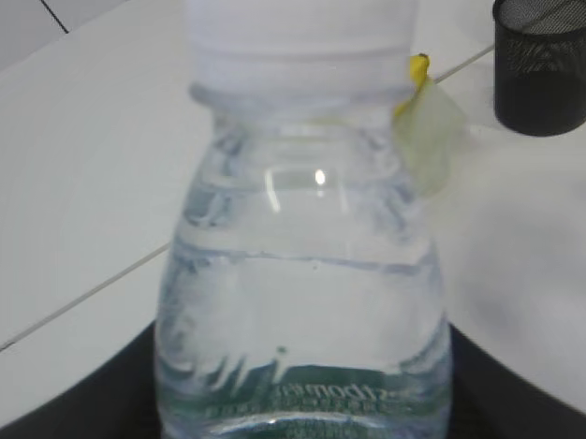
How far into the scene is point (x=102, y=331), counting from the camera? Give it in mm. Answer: The range from the camera to point (x=102, y=331) is 413 millimeters.
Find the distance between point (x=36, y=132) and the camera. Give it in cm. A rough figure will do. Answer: Point (x=36, y=132) lies at roughly 65 centimeters from the camera.
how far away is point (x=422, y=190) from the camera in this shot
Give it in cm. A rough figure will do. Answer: From the viewpoint of this photo, point (x=422, y=190) is 40 centimeters away.
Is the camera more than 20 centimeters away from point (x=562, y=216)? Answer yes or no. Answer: yes
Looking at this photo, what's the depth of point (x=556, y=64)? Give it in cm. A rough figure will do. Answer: Point (x=556, y=64) is at a depth of 34 centimeters.
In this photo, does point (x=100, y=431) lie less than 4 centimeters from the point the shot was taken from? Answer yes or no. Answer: no
